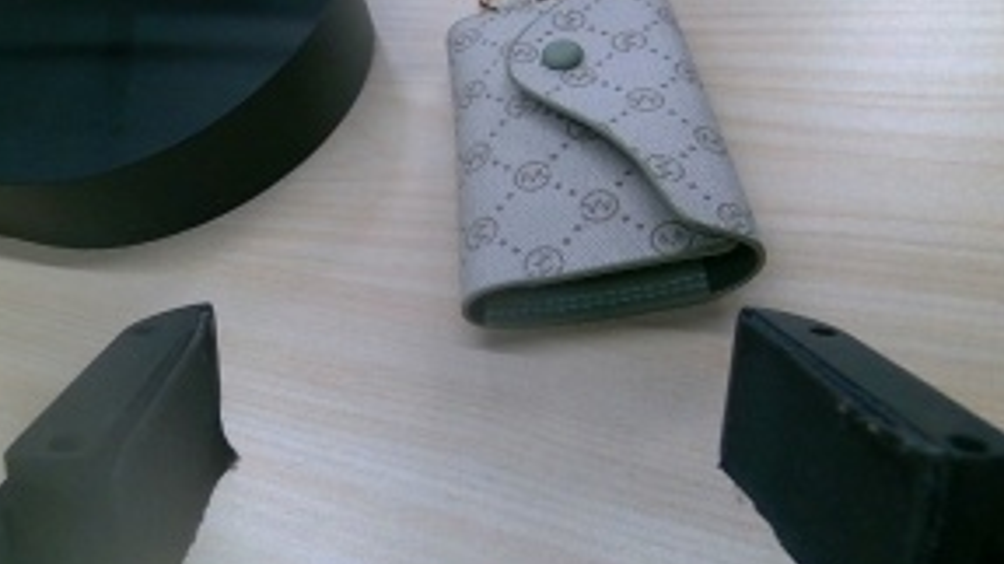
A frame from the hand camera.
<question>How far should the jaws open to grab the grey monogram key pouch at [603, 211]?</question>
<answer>Approximately 6.1 centimeters</answer>
